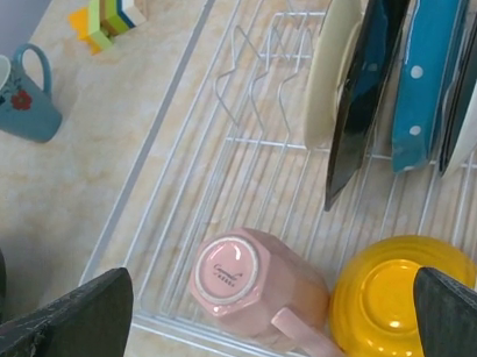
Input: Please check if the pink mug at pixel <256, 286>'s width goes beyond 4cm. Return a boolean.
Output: true
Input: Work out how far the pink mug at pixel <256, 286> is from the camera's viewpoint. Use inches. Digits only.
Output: 13.0
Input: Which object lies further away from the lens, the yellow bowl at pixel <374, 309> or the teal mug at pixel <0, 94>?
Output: teal mug
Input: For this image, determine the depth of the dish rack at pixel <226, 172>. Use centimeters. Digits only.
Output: 55.1
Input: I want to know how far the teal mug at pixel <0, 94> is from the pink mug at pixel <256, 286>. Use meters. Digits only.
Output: 0.451
